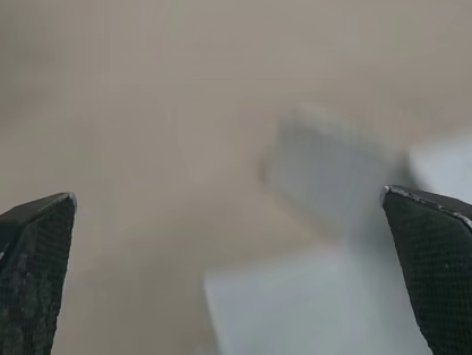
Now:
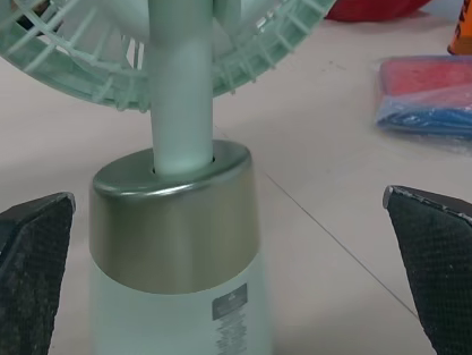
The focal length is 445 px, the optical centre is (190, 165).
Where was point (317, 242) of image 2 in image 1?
out of view
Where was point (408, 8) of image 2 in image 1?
out of view
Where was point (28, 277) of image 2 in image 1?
on the gripper
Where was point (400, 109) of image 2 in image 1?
out of view
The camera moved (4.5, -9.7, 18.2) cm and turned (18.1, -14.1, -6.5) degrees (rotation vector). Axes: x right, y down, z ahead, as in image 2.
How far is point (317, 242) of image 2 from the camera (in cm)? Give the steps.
Same point in image 1: out of view, so can't triangulate
Estimated depth ≈ 26.9 cm
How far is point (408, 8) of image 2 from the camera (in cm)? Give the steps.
Same point in image 1: out of view, so can't triangulate
Estimated depth ≈ 56.2 cm
